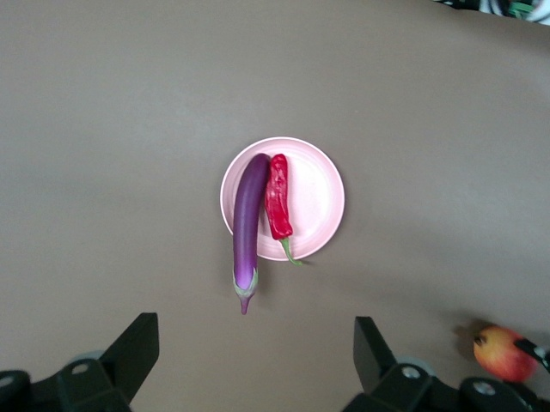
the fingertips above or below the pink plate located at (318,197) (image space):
below
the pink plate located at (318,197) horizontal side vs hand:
right
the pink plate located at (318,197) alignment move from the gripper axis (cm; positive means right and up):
[7.6, 4.8]
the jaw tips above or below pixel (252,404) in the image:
above
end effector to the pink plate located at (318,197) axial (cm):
39.0
